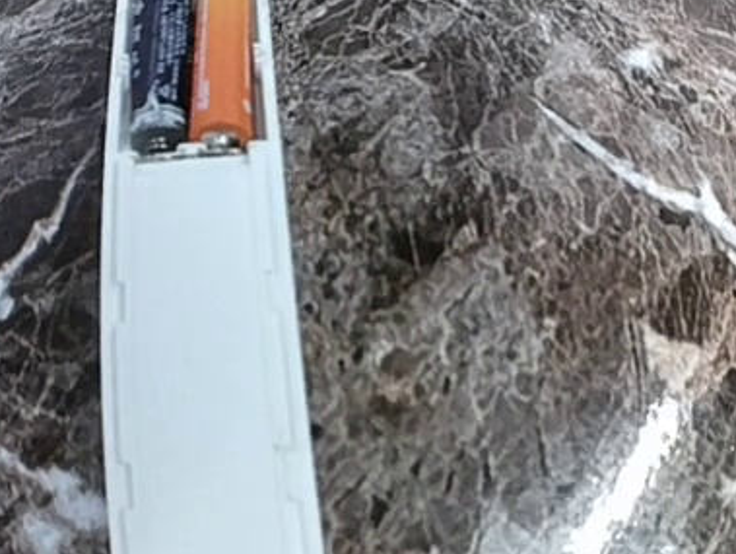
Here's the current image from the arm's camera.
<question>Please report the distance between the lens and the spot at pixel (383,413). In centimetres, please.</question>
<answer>11.4</answer>
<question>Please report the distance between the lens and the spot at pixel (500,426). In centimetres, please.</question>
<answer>11.6</answer>
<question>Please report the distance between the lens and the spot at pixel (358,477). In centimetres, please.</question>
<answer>10.9</answer>
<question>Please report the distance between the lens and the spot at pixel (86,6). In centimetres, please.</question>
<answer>13.9</answer>
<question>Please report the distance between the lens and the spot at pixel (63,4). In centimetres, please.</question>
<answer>13.8</answer>
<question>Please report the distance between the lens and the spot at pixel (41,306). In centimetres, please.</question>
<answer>11.2</answer>
